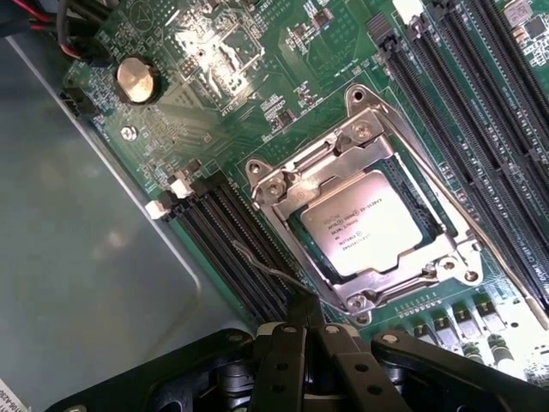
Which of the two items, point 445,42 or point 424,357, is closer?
point 424,357

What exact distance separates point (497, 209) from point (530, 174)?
0.055 ft

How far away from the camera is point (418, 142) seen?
0.442 ft

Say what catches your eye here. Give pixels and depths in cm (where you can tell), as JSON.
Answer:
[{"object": "silvery cpu cover", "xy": [286, 192], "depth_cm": 15.5}, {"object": "coin battery", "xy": [137, 79], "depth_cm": 15.6}, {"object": "grey case wall", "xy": [77, 258], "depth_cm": 13.9}, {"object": "thin wire locking lever", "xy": [265, 269]}]

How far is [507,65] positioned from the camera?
0.384 ft

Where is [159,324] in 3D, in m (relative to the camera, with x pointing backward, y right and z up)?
(-0.155, -0.053, -0.053)

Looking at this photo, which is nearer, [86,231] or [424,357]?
[424,357]

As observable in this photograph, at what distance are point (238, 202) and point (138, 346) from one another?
7.7 centimetres

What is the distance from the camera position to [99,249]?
0.15 metres

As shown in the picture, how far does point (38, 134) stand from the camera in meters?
0.15

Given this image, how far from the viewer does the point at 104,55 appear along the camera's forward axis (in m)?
0.16

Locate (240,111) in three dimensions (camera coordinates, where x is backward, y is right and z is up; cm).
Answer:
(-15.3, -1.5, 4.5)

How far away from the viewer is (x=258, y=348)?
105mm

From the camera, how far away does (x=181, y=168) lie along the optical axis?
172 millimetres

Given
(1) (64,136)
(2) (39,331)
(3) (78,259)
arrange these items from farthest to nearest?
(1) (64,136)
(3) (78,259)
(2) (39,331)

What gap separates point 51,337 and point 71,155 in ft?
0.28

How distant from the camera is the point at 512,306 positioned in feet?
0.49

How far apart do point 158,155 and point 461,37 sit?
14.1 cm
